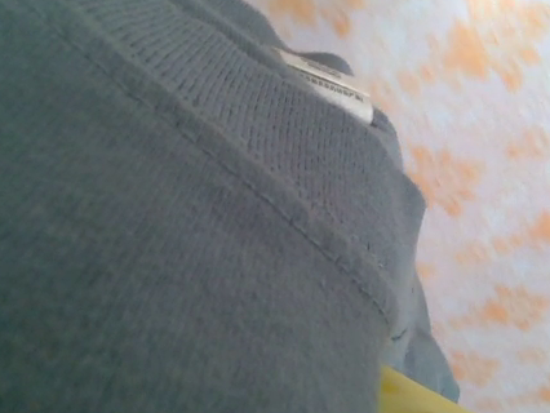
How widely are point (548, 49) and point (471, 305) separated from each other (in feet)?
0.685

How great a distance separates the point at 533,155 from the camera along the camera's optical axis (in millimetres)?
287

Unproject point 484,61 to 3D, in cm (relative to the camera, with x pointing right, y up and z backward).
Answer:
(10.8, 7.4, -25.4)

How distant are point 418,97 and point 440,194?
7.2cm

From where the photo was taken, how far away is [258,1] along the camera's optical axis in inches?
9.79

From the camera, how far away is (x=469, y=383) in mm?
461

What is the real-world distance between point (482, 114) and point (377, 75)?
6.3 centimetres

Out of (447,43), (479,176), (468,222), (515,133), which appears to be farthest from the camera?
(468,222)

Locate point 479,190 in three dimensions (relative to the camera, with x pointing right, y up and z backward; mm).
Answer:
(128, 10, -309)

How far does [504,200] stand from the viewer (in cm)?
31.2

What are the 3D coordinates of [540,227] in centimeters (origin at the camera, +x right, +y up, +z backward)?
(17.4, -1.4, -32.3)

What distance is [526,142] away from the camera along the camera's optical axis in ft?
0.924

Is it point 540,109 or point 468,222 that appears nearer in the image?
point 540,109

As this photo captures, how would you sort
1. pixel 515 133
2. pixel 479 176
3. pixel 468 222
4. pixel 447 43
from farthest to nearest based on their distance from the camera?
pixel 468 222, pixel 479 176, pixel 515 133, pixel 447 43

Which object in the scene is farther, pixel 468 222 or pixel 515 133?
pixel 468 222

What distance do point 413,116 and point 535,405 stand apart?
354 mm

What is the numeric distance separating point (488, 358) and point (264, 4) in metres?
0.348

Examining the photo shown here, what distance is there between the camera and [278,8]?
25.2 cm

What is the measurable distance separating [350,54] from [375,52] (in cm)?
1.3

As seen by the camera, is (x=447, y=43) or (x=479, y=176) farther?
(x=479, y=176)

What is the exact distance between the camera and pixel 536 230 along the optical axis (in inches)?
12.76

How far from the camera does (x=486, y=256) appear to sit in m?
0.347

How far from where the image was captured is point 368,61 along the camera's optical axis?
0.263 metres
